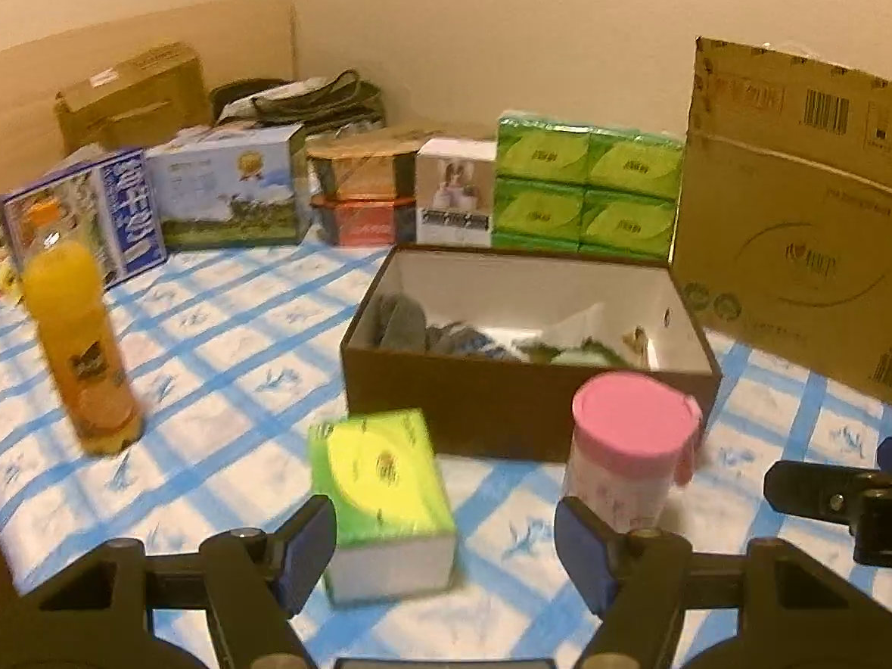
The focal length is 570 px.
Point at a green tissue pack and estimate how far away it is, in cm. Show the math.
Position in the image: (374, 465)
Endpoints: (370, 415), (397, 597)
Size in the image = √((397 - 370)² + (597 - 415)²) = 184 px
True size ≈ 14.8 cm
Depth = focal length × true size / size in the image = 570 × 14.8 / 184 = 45.8 cm
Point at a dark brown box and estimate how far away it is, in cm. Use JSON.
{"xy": [483, 407], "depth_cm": 50.0}
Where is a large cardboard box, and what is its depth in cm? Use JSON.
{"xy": [832, 195], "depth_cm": 53.6}
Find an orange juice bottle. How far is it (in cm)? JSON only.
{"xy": [63, 284], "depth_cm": 44.3}
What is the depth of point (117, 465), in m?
0.519
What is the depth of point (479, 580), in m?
0.428
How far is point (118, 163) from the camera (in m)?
0.798
